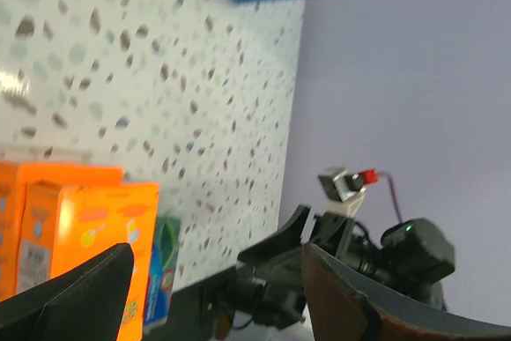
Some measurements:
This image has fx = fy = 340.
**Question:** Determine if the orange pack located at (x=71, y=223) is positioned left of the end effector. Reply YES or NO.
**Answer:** YES.

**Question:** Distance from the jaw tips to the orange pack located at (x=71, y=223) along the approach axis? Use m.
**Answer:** About 0.066 meters.

